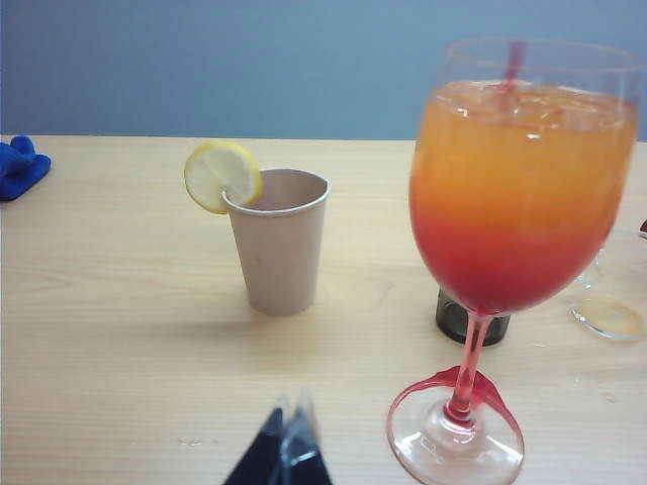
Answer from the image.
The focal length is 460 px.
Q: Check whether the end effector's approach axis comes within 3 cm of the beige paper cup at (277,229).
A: nope
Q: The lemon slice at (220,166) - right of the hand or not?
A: nope
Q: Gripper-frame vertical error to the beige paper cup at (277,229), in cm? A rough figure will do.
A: The gripper should go 6 cm down.
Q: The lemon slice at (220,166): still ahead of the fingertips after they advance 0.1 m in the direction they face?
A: yep
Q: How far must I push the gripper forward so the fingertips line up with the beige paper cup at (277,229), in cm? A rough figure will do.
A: Around 20 cm forward.
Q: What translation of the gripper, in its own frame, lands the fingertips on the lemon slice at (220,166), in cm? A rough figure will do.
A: The gripper should go 7 cm left, 3 cm down and 24 cm forward.
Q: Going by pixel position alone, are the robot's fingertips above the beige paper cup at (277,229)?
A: Nope.
